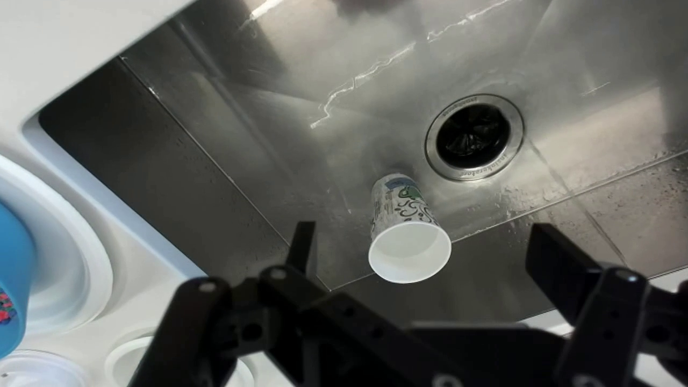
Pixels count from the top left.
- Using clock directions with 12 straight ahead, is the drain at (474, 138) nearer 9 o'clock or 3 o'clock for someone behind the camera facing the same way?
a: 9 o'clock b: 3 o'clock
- b
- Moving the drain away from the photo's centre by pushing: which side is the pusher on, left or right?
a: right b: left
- b
